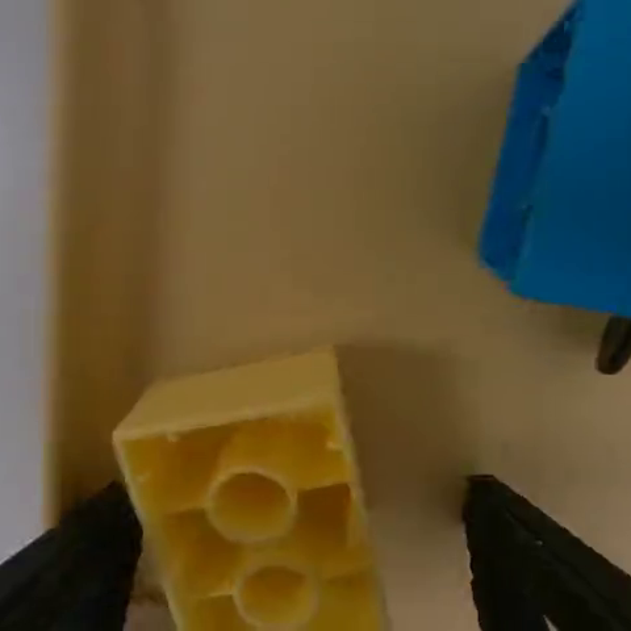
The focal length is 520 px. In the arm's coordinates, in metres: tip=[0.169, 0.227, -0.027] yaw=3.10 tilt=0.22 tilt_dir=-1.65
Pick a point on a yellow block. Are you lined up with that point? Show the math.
Yellow block: pixel (253, 505)
Going straight down, the gripper lands at: (304, 506)
Gap right in the image: about -0.008 m
Gap up in the image: about 0.011 m
Image right, in the arm's axes = (cos(yaw), sin(yaw)) = (cos(3.10), sin(3.10)) = (-0.999, 0.042)
Image up, in the arm's axes = (-sin(yaw), cos(yaw)) = (-0.042, -0.999)
Move = gap right * image right + gap up * image up = -0.008 * (-0.999, 0.042) + 0.011 * (-0.042, -0.999) = (0.008, -0.011) m
Target = tip + move = (0.169, 0.227) + (0.008, -0.011) = (0.177, 0.216) m
Length of the move = sqrt(0.008^2 + (-0.011)^2) = 0.014 m
Lined up (within 0.02 m)? 0.014 < 0.02, so yes
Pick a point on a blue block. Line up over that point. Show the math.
Blue block: pixel (619, 158)
Going straight down, the gripper lands at: (304, 506)
Gap right in the image: about 0.034 m
Gap up in the image: about 0.059 m
Image right, in the arm's axes = (cos(yaw), sin(yaw)) = (cos(3.10), sin(3.10)) = (-0.999, 0.042)
Image up, in the arm's axes = (-sin(yaw), cos(yaw)) = (-0.042, -0.999)
Move = gap right * image right + gap up * image up = 0.034 * (-0.999, 0.042) + 0.059 * (-0.042, -0.999) = (-0.036, -0.058) m
Target = tip + move = (0.169, 0.227) + (-0.036, -0.058) = (0.133, 0.169) m
Length of the move = sqrt((-0.036)^2 + (-0.058)^2) = 0.068 m
Lined up before moving (within 0.02 m)? 0.068 >= 0.02, so no
